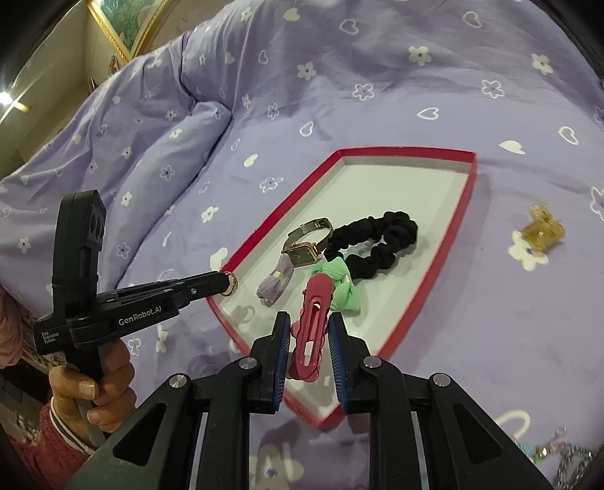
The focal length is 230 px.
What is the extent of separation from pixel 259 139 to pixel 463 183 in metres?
0.458

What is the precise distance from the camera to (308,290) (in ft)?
0.420

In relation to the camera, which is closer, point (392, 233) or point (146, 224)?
point (392, 233)

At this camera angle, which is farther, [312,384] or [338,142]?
[338,142]

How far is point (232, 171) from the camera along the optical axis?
0.492 m

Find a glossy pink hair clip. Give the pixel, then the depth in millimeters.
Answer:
[313, 324], 120 millimeters

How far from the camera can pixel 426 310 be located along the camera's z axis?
0.501 feet

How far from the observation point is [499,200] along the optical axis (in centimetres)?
16.8

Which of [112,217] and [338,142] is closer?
[338,142]

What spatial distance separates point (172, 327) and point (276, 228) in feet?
0.656

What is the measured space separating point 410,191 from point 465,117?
0.173 m

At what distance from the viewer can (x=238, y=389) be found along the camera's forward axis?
0.063 m

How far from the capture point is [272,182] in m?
0.379

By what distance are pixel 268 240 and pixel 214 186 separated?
0.296 m

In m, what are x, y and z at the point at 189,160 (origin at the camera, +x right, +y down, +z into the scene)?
(-0.345, -0.291, 0.575)

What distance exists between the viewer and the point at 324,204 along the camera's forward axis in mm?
297

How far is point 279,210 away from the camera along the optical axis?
302 millimetres

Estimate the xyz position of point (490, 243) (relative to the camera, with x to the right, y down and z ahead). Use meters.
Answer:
(0.159, -0.013, 0.155)
